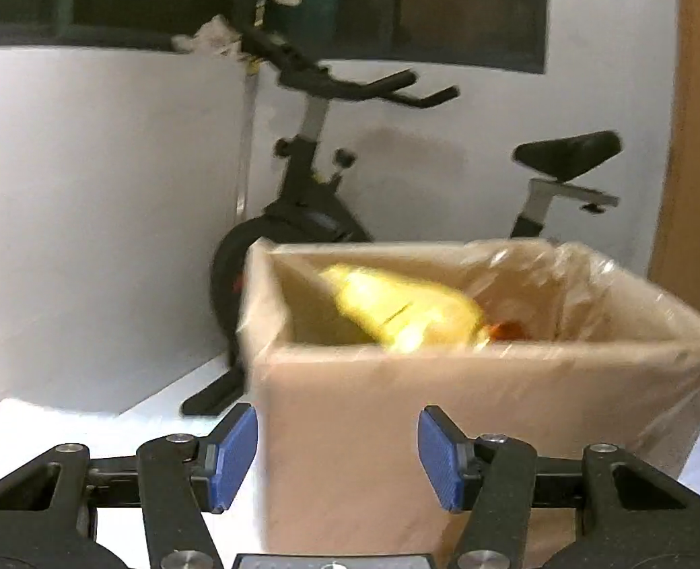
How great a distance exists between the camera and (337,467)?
21.8 cm

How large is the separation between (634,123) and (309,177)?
2.746 feet

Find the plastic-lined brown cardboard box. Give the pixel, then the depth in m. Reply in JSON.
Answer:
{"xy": [480, 413], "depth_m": 0.220}

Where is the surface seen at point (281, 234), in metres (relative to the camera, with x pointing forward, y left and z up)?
(1.267, 0.175, 0.127)

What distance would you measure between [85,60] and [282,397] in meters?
1.111

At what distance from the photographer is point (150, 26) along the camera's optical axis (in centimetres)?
122.3

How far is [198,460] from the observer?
9.3 cm

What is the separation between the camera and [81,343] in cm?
110.7

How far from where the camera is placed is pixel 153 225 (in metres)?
1.264

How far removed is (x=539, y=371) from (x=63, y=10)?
1295 millimetres

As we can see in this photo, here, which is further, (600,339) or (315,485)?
(600,339)

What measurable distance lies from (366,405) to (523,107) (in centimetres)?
120.5

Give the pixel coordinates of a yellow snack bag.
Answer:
(400, 312)

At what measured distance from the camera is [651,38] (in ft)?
3.246

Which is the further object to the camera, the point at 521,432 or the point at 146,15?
the point at 146,15

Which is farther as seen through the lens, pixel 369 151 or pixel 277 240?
pixel 369 151

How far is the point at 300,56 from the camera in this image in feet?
3.921

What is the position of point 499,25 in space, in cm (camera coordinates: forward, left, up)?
(123.0, -41.8, 72.2)

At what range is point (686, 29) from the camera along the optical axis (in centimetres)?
55.3
